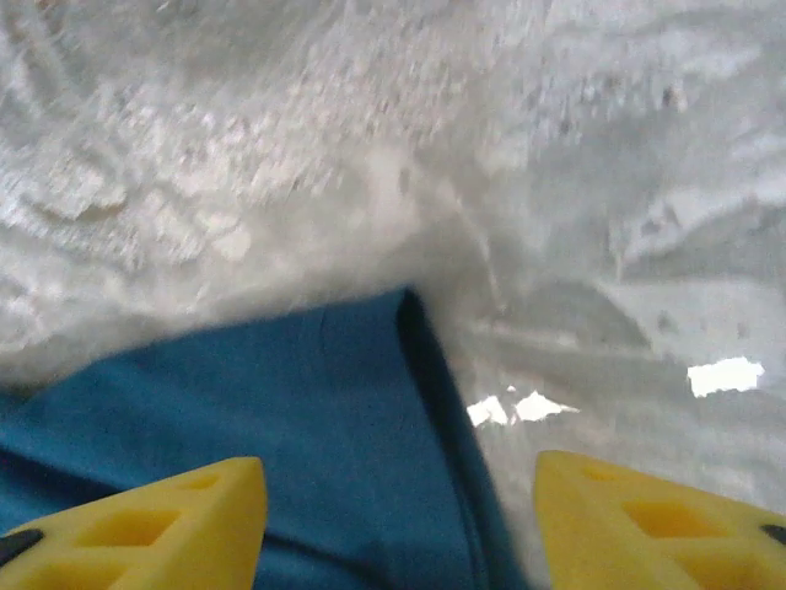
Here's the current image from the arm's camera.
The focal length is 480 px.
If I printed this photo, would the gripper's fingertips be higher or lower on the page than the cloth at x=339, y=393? Lower
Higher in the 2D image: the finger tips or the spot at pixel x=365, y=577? The finger tips
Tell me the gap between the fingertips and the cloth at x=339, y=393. Roughly 31 millimetres
